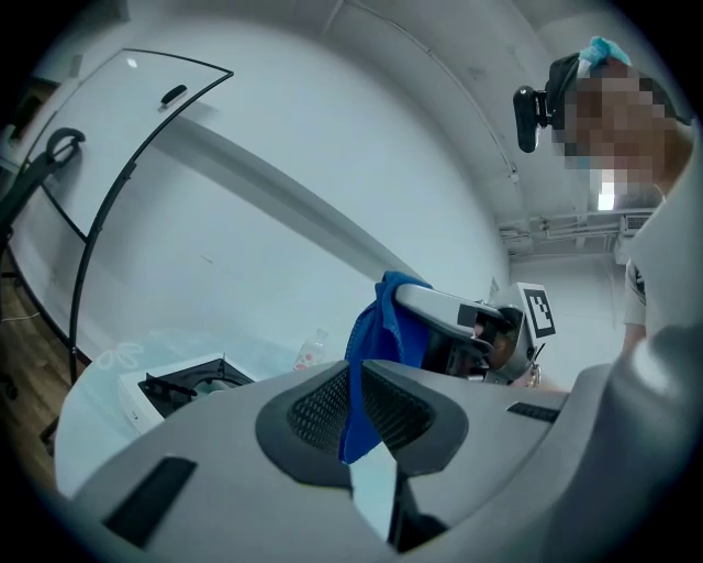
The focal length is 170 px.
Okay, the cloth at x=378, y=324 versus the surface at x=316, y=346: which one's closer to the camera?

The cloth at x=378, y=324 is closest.

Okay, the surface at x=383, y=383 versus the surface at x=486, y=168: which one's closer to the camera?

The surface at x=383, y=383 is closest.

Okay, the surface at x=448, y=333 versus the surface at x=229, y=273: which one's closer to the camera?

The surface at x=448, y=333 is closest.

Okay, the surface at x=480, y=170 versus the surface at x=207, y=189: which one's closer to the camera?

The surface at x=207, y=189 is closest.

